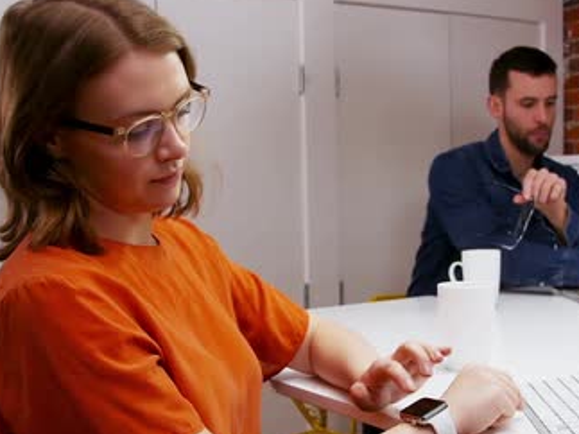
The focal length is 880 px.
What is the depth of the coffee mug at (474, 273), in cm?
206.6
